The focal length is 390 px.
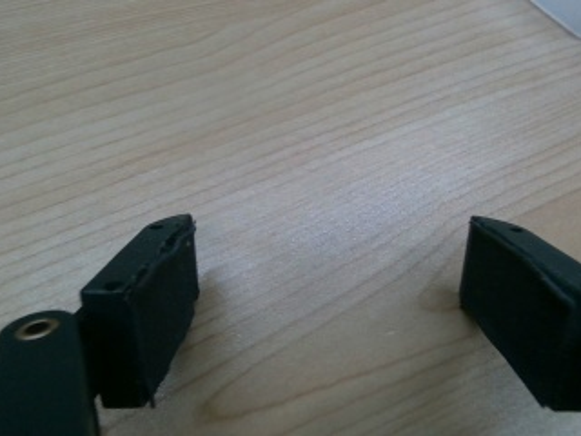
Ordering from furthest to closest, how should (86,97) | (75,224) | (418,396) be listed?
(86,97)
(75,224)
(418,396)

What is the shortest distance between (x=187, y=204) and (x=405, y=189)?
6.7 centimetres

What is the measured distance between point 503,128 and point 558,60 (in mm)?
46

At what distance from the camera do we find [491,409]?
92 mm

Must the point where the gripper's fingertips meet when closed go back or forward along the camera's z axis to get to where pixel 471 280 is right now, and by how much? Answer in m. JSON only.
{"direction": "back", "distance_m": 0.025}

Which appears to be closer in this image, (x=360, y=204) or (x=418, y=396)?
(x=418, y=396)

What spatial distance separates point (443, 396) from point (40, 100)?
15.8 cm

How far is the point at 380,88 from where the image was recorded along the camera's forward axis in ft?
0.469

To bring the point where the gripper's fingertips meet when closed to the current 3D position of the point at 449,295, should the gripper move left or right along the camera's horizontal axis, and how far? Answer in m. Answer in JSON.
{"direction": "right", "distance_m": 0.032}

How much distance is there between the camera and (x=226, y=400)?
9.3 centimetres

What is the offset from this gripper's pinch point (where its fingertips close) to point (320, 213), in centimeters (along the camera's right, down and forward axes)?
(-0.1, -0.8, 0.5)

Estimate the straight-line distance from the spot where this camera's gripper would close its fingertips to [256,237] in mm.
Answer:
20

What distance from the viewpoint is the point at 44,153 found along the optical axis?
0.128 m

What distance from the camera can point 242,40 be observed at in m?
0.155

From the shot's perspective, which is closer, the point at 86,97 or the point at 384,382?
the point at 384,382

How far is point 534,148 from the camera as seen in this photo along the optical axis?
13.0cm

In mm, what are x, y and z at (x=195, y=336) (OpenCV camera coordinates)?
(-24, 30, 100)

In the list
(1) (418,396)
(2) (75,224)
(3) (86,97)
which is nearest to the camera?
(1) (418,396)

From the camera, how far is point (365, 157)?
0.419 feet

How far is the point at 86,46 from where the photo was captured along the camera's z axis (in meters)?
0.154

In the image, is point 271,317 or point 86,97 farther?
point 86,97

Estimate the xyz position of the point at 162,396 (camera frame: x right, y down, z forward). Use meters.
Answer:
(-0.030, 0.043, 0.093)

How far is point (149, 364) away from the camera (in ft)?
0.220

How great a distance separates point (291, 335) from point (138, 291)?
0.047m

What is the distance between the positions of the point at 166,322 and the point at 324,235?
54 mm

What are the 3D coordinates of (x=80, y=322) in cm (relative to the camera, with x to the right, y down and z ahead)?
(-3.4, 1.7, 6.3)

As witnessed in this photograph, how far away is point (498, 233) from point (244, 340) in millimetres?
64
